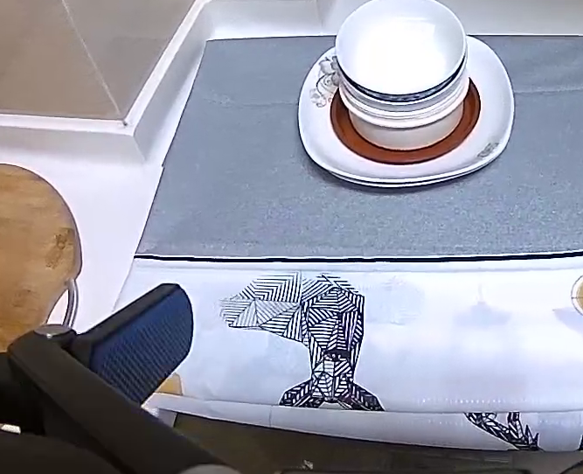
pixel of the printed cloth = 412,341
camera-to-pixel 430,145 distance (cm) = 61
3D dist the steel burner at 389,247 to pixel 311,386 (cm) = not in view
